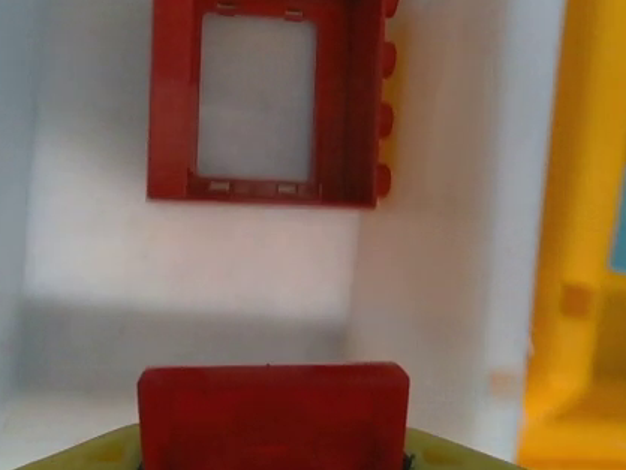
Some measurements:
<question>What is the distance between the camera and the spot at pixel (x=469, y=337), in inches?</question>
<answer>4.5 inches</answer>
<question>What is the distance between the camera and the spot at pixel (x=162, y=8), in inches?</question>
<answer>5.4 inches</answer>
<question>What is the distance between the camera and the spot at pixel (x=143, y=425), in inches?</question>
<answer>2.5 inches</answer>
<question>What is the distance between the camera and the spot at pixel (x=620, y=53), in inches?</question>
<answer>4.5 inches</answer>
<question>What is the distance between the camera and the spot at pixel (x=11, y=116), in inches?</question>
<answer>5.6 inches</answer>
<question>What is the distance between the camera and the spot at pixel (x=165, y=300), in inches?</question>
<answer>6.8 inches</answer>
<question>Find the depth of the spot at pixel (x=541, y=178). Use inches.</question>
<answer>4.3 inches</answer>
<question>How far is the spot at pixel (x=11, y=116) from the spot at pixel (x=165, y=300), in inches?</question>
<answer>2.6 inches</answer>
